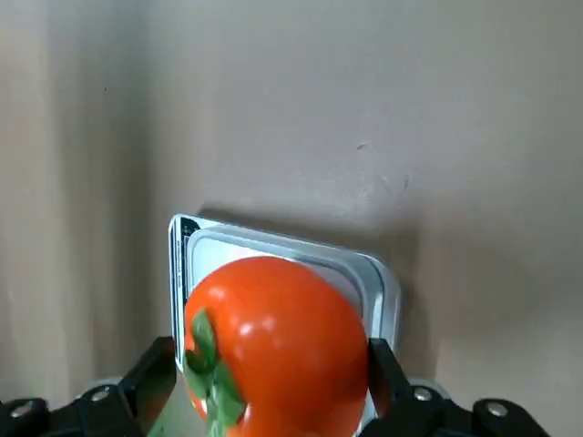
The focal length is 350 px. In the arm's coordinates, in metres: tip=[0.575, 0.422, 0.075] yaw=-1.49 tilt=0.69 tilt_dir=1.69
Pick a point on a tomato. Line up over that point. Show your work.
Tomato: pixel (274, 341)
Going straight down, the gripper lands at: (273, 343)
Error right in the picture: about 0.023 m
Error up in the picture: about 0.017 m
Picture right, in the arm's axes = (cos(yaw), sin(yaw)) = (cos(-1.49), sin(-1.49)) = (0.081, -0.997)
Picture up, in the arm's axes = (-sin(yaw), cos(yaw)) = (0.997, 0.081)
Move = error right * picture right + error up * picture up = 0.023 * (0.081, -0.997) + 0.017 * (0.997, 0.081) = (0.019, -0.022) m
New position = tip + move = (0.575, 0.422) + (0.019, -0.022) = (0.594, 0.400) m
Length of the move = sqrt(0.019^2 + (-0.022)^2) = 0.029 m
Lined up before moving (within 0.02 m)? 0.029 >= 0.02, so no
